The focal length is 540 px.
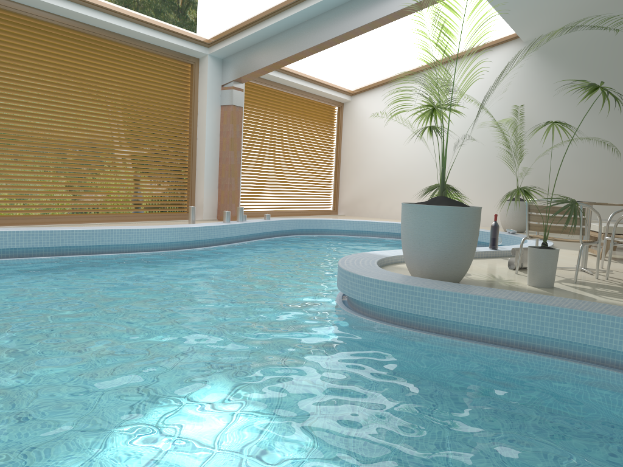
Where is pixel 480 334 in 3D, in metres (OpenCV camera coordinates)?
(1.16, 0.70, 3.71)

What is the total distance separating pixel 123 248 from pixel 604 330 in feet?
19.1

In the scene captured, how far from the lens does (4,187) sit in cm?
756

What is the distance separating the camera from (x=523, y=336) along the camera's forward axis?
357cm

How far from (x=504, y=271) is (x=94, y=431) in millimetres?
4257

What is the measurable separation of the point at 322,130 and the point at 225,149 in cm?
450

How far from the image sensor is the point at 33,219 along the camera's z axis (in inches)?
302

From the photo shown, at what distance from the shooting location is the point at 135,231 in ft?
23.5

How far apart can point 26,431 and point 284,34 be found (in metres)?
8.45

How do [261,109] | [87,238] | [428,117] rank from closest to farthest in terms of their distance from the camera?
1. [428,117]
2. [87,238]
3. [261,109]

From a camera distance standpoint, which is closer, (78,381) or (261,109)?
(78,381)

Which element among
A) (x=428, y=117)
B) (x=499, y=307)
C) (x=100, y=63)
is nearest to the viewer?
(x=499, y=307)

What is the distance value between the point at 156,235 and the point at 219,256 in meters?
0.94

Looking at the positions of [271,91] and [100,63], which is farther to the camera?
[271,91]

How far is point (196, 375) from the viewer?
9.19 feet

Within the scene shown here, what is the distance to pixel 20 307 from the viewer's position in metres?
4.02

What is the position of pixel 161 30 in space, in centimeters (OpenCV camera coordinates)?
(-248, -335, 891)

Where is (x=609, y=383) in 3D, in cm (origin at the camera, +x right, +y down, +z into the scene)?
(164, 83, 297)

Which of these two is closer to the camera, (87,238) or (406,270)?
(406,270)

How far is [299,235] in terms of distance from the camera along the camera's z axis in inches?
427

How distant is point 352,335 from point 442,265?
3.55 ft

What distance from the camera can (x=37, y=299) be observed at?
14.1ft

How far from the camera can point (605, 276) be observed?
202 inches
